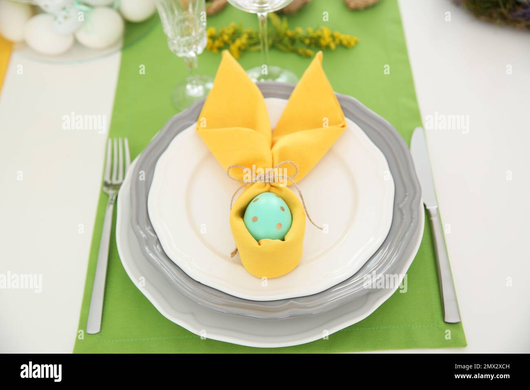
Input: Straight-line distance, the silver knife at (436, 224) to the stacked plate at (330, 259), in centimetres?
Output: The distance is about 12.3cm.
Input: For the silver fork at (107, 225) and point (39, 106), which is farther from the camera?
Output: That's point (39, 106).
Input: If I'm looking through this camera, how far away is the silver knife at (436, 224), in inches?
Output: Depth: 24.8in.
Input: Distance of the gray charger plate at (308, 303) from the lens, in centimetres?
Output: Its depth is about 54.8cm.
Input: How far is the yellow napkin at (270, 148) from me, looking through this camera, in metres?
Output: Looks like 0.628m.
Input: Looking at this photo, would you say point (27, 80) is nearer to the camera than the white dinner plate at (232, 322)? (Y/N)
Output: N.
